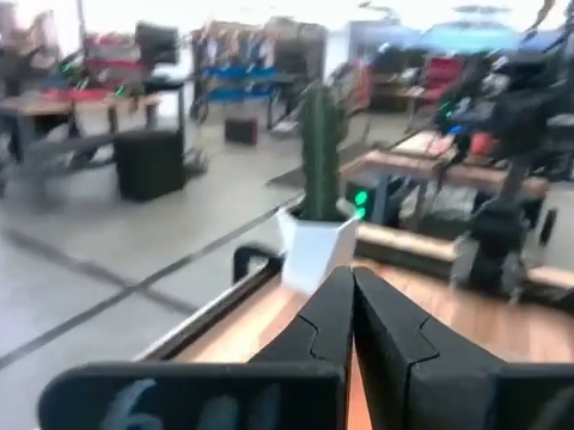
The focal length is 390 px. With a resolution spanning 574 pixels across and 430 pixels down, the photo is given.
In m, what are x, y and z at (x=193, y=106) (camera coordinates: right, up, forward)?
(-1.196, 1.392, 5.104)

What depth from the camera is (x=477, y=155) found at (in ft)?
5.736

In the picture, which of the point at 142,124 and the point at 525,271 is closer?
the point at 525,271

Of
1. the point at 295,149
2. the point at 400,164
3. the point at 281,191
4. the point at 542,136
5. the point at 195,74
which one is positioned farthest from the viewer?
the point at 295,149

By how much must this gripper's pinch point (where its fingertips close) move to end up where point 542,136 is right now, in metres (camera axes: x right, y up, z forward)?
(0.303, 0.119, 0.353)

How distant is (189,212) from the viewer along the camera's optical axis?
11.249ft

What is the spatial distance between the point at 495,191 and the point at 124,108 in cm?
352.7

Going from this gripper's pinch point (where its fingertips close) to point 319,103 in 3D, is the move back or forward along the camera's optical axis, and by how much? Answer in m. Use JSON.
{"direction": "forward", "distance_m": 0.504}

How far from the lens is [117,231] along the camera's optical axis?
3017 mm

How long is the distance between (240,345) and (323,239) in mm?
206

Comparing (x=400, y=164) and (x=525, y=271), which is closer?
(x=525, y=271)

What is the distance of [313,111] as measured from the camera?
2.028 feet

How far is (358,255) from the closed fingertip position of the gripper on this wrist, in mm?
738

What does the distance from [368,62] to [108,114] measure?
10.705ft

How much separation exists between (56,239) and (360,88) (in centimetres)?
406.5

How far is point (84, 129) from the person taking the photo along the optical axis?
3798 millimetres

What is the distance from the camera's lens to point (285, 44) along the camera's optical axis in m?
5.423

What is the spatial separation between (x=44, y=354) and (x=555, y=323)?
6.430ft

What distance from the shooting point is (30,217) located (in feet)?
10.478

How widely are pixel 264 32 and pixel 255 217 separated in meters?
3.229

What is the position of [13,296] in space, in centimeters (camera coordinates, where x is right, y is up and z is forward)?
(-146.0, -44.0, 218.4)

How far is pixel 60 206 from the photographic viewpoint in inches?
135.16

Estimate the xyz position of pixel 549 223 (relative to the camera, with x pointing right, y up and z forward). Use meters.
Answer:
(2.132, -0.073, 2.959)

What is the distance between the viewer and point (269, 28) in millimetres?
5357

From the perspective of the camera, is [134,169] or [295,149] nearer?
[134,169]

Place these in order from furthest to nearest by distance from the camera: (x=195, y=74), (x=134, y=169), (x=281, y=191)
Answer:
1. (x=195, y=74)
2. (x=281, y=191)
3. (x=134, y=169)

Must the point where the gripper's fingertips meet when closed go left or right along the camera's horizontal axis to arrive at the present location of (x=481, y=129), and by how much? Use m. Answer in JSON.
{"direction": "right", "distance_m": 0.248}
